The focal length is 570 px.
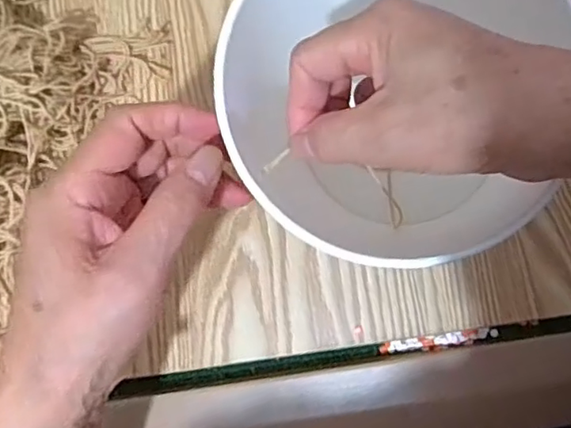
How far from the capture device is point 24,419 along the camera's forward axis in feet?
0.838

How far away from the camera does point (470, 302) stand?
362 mm

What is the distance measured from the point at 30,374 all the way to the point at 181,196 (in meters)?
0.084

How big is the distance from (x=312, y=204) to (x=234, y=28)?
14.2 cm

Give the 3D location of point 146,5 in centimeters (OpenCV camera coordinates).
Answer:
(-9.4, -14.8, 40.6)

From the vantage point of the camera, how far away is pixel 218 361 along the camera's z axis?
1.290 ft

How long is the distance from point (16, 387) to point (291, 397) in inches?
7.29

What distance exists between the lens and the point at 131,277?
238mm

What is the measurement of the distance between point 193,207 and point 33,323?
0.230ft

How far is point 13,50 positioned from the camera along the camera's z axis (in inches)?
14.33

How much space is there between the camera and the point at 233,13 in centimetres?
25.2

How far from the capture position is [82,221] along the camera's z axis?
24.7cm

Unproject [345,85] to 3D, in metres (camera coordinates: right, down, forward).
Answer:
(0.028, -0.060, 0.258)

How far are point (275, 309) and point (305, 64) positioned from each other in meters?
0.193

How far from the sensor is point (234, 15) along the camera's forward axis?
252 millimetres

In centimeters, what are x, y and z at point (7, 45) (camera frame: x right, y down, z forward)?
(-16.0, -10.3, 36.3)

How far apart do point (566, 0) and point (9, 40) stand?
0.316 meters

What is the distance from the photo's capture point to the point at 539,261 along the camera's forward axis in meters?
0.353
